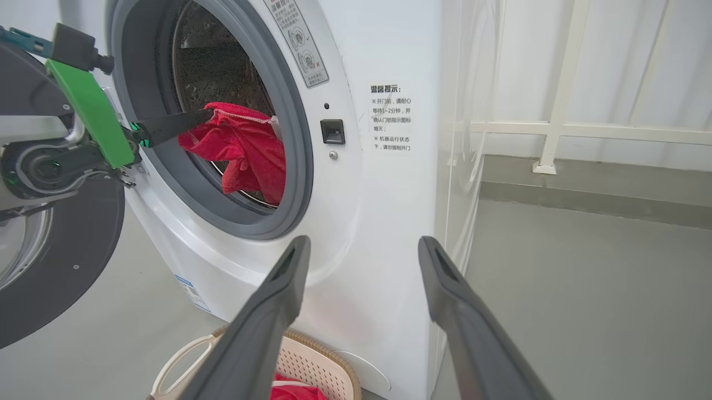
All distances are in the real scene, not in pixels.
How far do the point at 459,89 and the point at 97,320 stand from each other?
1000mm

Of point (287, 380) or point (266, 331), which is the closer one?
point (266, 331)

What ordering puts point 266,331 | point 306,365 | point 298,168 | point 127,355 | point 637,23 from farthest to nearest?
point 637,23 → point 127,355 → point 306,365 → point 298,168 → point 266,331

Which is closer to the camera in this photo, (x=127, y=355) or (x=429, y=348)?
(x=429, y=348)

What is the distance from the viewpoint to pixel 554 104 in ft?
2.634

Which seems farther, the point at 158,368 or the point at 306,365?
the point at 158,368

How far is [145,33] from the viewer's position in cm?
33.3

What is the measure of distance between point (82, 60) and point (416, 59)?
235mm

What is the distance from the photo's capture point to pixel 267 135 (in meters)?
0.319

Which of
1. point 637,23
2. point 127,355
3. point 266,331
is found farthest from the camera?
point 637,23

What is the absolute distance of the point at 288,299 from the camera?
0.078 m

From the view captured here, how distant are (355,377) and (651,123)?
1112 millimetres

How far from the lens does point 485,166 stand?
983 mm

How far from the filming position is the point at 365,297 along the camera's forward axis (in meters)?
0.303

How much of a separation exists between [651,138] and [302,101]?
105.1cm

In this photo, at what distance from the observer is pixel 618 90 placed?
2.574 feet

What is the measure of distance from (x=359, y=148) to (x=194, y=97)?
1.373 ft

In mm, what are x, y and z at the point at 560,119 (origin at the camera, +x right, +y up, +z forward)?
(641, 242, 814)

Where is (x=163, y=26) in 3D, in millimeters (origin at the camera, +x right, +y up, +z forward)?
(-248, 227, 349)

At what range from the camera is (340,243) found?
29.9 centimetres

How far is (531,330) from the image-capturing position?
0.519 metres

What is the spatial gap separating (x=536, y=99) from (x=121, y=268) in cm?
149.9

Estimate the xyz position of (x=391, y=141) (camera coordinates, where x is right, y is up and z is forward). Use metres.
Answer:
(0.029, 0.042, 0.199)
